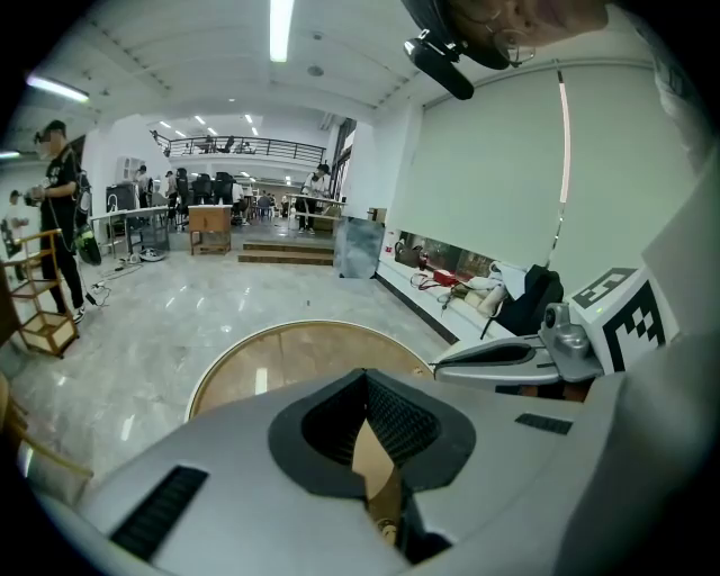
**Question:** how far away is the spot at pixel x=443, y=248 from the camera in this shot
A) 167cm
B) 109cm
**Answer:** A

**Question:** what is distance of the spot at pixel x=504, y=335 to the camera
A) 167cm
B) 86cm
C) 321cm
**Answer:** B

**Question:** How much deeper does the spot at pixel x=234, y=269 sit in the image than the spot at pixel x=225, y=287?
A) 27cm
B) 59cm
C) 40cm
D) 18cm
**Answer:** C

**Question:** From the camera, how far is the spot at pixel x=339, y=286?
A) 117cm
B) 194cm
**Answer:** B

**Question:** Looking at this photo, is the spot at pixel x=396, y=321 or the spot at pixel x=217, y=378 farther from where the picture was taken?
A) the spot at pixel x=217, y=378
B) the spot at pixel x=396, y=321
**Answer:** B

